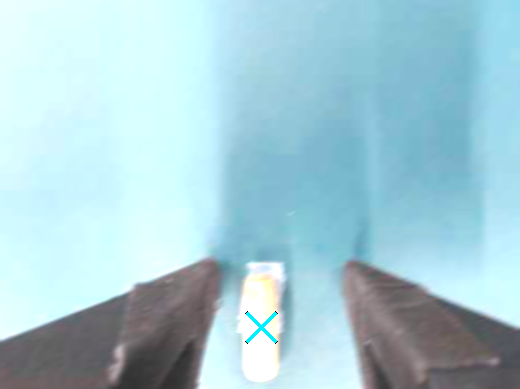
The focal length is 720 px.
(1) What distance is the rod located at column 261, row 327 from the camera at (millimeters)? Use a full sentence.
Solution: The distance from the camera to the rod located at column 261, row 327 is 176 millimeters.
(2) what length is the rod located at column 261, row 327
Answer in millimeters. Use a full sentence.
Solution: At full length, the rod located at column 261, row 327 measures close to 26 millimeters.
